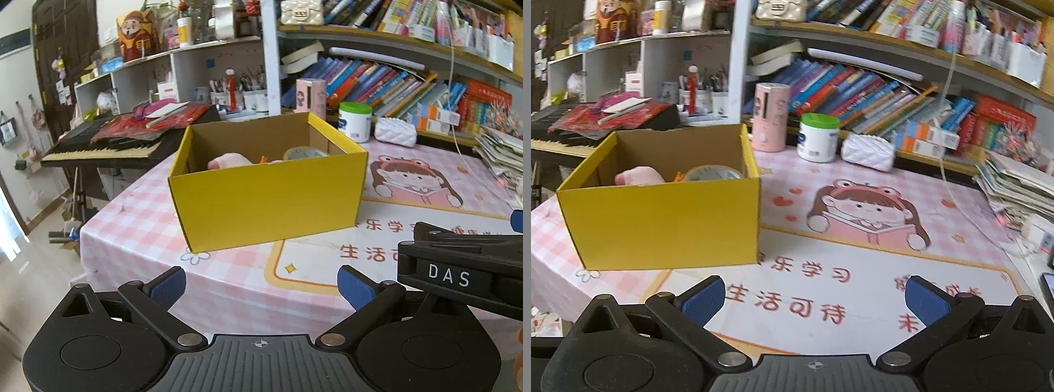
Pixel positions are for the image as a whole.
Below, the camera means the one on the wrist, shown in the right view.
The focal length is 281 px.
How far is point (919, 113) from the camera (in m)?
0.725
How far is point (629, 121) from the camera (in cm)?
63.7
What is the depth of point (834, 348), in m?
0.262
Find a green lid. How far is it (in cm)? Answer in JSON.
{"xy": [821, 121], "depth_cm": 61.6}
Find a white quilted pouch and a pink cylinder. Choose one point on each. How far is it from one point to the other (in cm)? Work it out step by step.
White quilted pouch: pixel (868, 152), depth ≈ 65.0 cm
Pink cylinder: pixel (769, 117), depth ≈ 63.7 cm
Offset across the image ≈ 25.1 cm
Depth offset = 65.0 - 63.7 = 1.3 cm
Straight-line distance = √(offset across the image² + depth offset²) = √(25.1² + 1.3²) = 25.1 cm
